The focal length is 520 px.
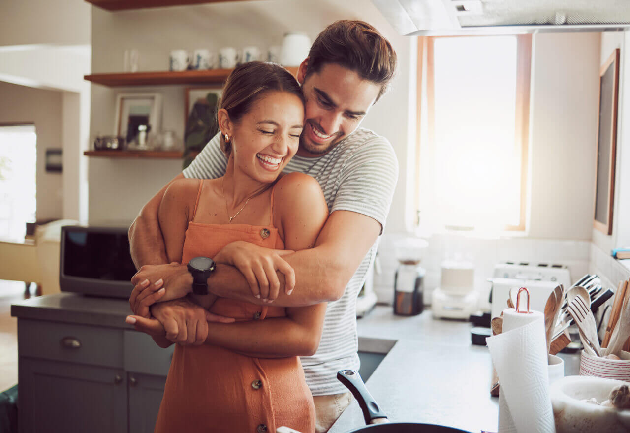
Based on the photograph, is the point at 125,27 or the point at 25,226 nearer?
the point at 125,27

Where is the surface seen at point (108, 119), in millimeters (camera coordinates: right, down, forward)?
(-1362, -638, 3402)

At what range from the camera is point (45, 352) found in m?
2.54

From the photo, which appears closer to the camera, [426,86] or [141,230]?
[141,230]

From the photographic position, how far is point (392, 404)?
4.69 feet

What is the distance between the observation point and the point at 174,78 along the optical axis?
9.93ft

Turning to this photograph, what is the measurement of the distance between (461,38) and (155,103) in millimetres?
1888

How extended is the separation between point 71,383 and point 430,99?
2447 mm

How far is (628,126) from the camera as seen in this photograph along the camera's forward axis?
1.90 meters

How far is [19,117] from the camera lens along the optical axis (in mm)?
9562

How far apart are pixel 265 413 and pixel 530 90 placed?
7.83 feet

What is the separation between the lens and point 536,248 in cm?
267

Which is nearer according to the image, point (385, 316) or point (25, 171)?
point (385, 316)

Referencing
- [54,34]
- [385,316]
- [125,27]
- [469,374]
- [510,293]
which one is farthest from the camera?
[54,34]

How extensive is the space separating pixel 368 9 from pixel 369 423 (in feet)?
8.31

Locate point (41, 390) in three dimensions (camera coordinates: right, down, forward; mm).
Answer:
(-1363, 870, 2572)

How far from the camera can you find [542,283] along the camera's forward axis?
1950 mm

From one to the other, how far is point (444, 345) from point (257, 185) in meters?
1.35

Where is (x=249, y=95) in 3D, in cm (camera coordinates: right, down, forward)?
(-14, -25, 106)

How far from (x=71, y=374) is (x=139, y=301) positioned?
1.82 metres

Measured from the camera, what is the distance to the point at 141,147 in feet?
10.3

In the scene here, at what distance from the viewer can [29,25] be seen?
16.2ft

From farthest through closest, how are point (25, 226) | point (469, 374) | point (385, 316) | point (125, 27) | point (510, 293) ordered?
point (25, 226) > point (125, 27) > point (385, 316) > point (469, 374) > point (510, 293)
